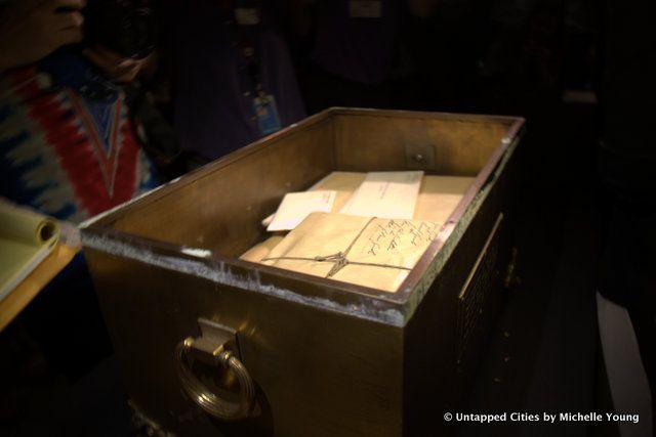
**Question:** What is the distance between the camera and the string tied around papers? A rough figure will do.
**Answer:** 821 mm.

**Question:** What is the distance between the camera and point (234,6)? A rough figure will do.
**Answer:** 1244 mm.

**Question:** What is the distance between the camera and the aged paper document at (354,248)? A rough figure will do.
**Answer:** 841 mm.

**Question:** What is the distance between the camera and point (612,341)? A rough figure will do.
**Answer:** 1066 mm.

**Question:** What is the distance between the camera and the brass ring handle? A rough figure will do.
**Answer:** 738 mm.

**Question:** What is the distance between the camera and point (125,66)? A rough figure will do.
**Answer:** 1034 mm.

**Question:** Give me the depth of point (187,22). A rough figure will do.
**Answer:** 1202 mm.

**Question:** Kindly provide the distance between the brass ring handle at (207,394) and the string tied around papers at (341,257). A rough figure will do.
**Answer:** 237 mm.

